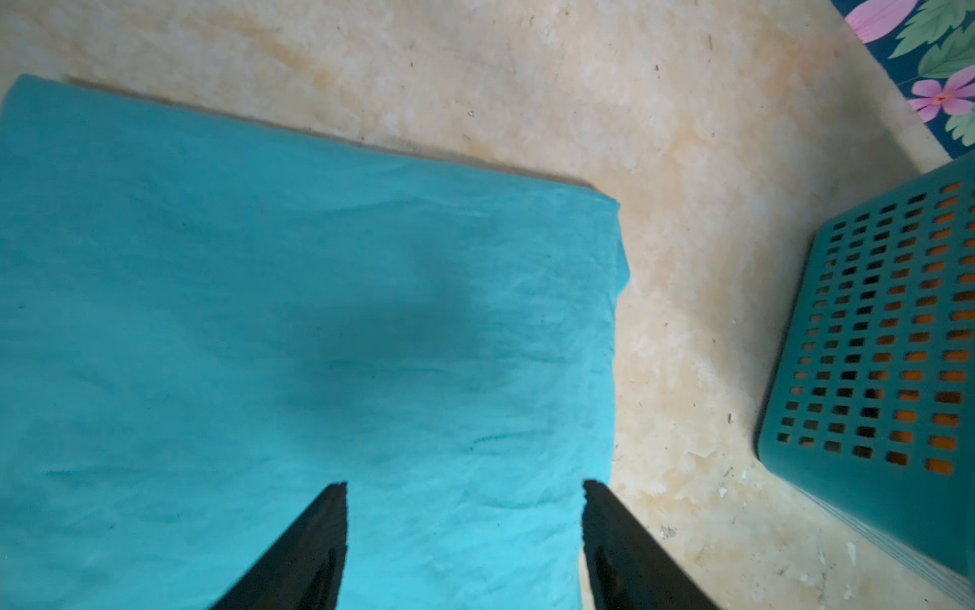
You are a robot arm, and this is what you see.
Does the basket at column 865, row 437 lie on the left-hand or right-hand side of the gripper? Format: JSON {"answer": "right"}
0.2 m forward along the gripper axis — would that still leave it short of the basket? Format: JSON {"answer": false}
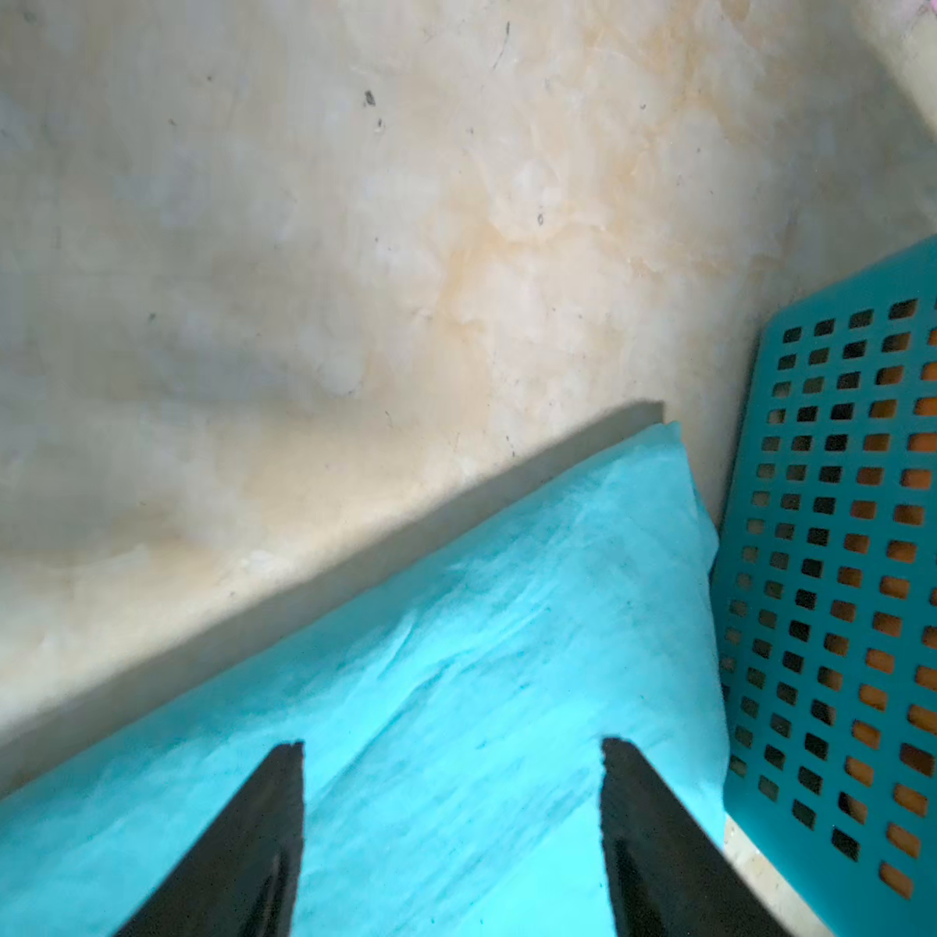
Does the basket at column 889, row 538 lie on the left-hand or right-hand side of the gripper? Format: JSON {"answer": "right"}
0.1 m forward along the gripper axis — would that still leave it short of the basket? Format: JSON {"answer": false}
